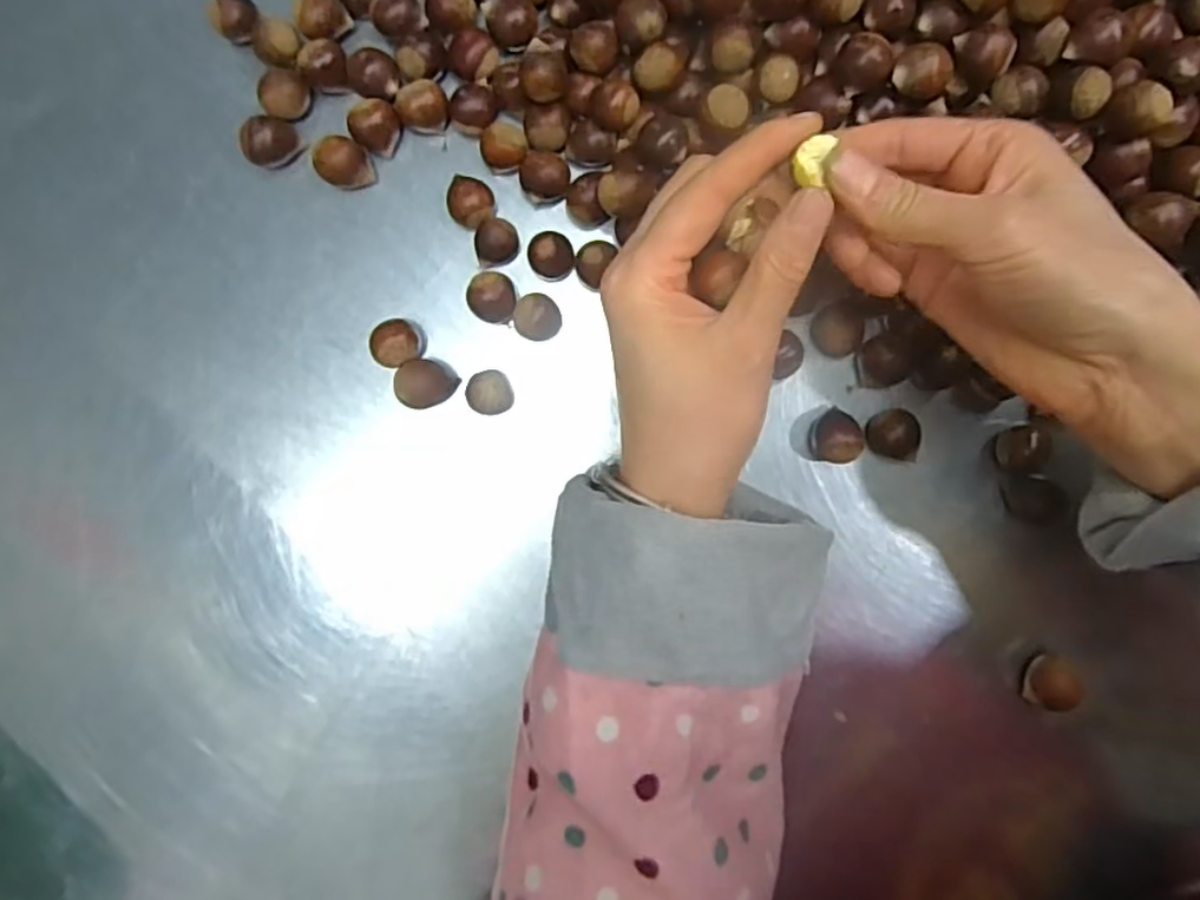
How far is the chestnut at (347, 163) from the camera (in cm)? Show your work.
Endpoints: (311, 163), (372, 163)
Physical size ≈ 2.8 cm
Apparent size = 372 - 311 = 61 px
Focal length ≈ 770 px
Distance from the camera = focal length × physical size / apparent size = 770 × 2.8 / 61 = 35.3 cm
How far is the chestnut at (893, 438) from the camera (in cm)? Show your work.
Endpoints: (864, 435), (922, 435)
Physical size ≈ 2.6 cm
Apparent size = 922 - 864 = 58 px
Distance from the camera = focal length × physical size / apparent size = 770 × 2.6 / 58 = 34.5 cm
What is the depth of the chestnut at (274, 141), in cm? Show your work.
Endpoints: (238, 141), (301, 141)
Physical size ≈ 2.8 cm
Apparent size = 301 - 238 = 63 px
Distance from the camera = focal length × physical size / apparent size = 770 × 2.8 / 63 = 34.2 cm
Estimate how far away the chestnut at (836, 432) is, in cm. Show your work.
Endpoints: (807, 437), (864, 437)
Physical size ≈ 2.6 cm
Apparent size = 864 - 807 = 57 px
Distance from the camera = focal length × physical size / apparent size = 770 × 2.6 / 57 = 35.1 cm
